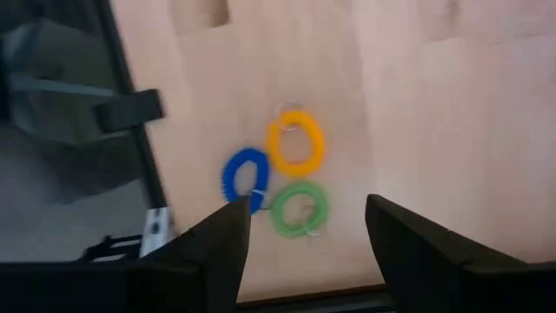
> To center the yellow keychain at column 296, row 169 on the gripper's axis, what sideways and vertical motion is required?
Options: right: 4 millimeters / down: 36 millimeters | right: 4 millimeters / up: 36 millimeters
right: 4 millimeters / down: 36 millimeters
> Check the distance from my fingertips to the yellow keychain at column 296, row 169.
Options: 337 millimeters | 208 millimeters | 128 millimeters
128 millimeters
